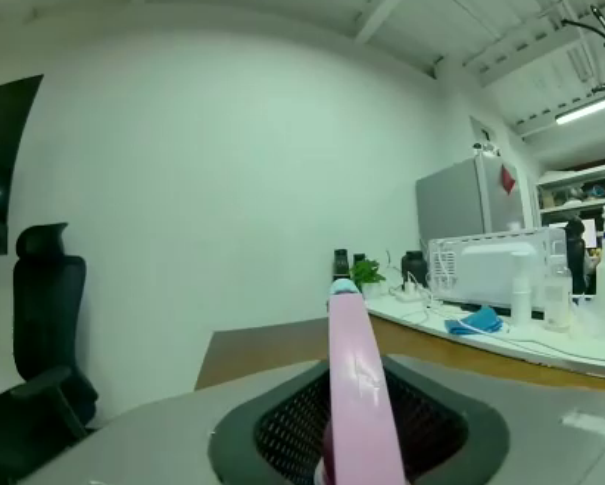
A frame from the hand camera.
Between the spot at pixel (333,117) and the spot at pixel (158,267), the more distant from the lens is the spot at pixel (333,117).
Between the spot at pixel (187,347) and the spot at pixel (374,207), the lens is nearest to the spot at pixel (187,347).
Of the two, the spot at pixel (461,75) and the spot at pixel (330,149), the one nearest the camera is the spot at pixel (330,149).
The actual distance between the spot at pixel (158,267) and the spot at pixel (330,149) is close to 1.06 m.
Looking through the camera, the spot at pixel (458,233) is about 1.06 m away.
